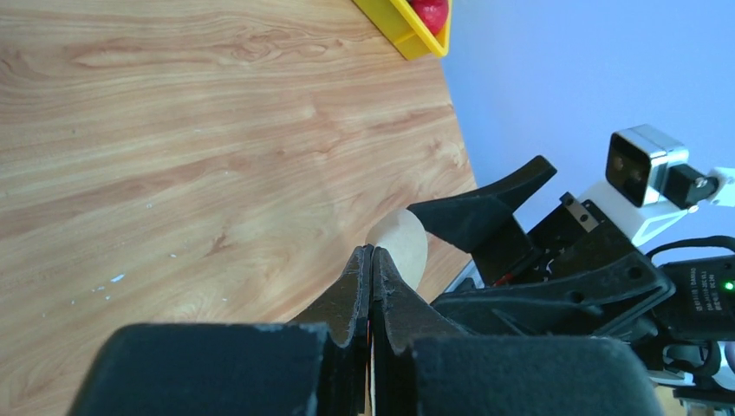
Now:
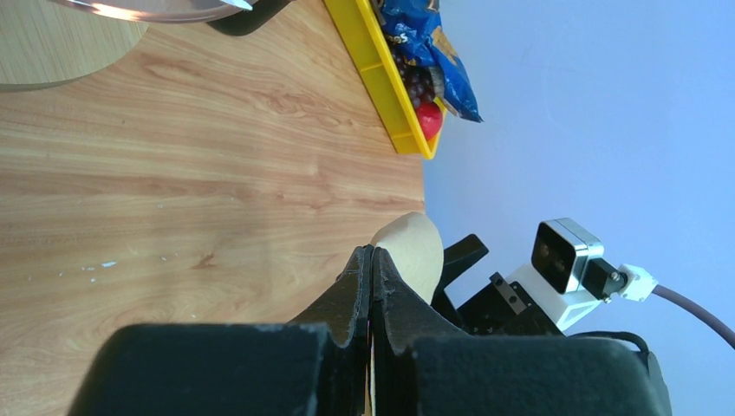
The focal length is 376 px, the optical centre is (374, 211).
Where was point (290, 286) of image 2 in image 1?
[320, 240]
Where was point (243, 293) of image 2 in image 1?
[270, 262]
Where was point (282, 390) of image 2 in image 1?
on the gripper
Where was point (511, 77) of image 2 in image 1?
out of view
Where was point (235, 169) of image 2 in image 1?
[219, 140]
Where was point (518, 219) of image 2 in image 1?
[564, 95]
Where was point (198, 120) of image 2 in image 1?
[158, 101]
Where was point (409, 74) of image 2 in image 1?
out of view
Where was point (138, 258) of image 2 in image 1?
[146, 263]
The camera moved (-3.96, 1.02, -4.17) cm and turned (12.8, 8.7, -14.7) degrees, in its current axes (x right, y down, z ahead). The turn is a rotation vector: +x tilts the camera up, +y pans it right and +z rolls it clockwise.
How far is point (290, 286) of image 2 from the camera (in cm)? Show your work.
In image 1: (320, 240)
Lens distortion: small
With the camera's turn undone = (320, 240) rotated by (-12.8, -8.7, 14.7) degrees = (240, 305)
Shift in x = 240 − 290 = -50 px
Pixels from centre = 240 − 374 = -134 px
Depth = (focal length × move right − pixels from centre × move ahead) / shift = (376 × (-3.96) − (-134) × (-4.17)) / (-50) = (-1488.96 − 558.78) / (-50) = -2047.74 / (-50) = 41.0 cm
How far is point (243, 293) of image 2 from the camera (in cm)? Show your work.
In image 1: (270, 262)
Lens distortion: small
With the camera's turn undone = (270, 262) rotated by (-12.8, -8.7, 14.7) degrees = (176, 317)
Shift in x = 176 − 243 = -67 px
Pixels from centre = 176 − 374 = -198 px
Depth = (focal length × move right − pixels from centre × move ahead) / shift = (376 × (-3.96) − (-198) × (-4.17)) / (-67) = (-1488.96 − 825.66) / (-67) = -2314.62 / (-67) = 34.5 cm
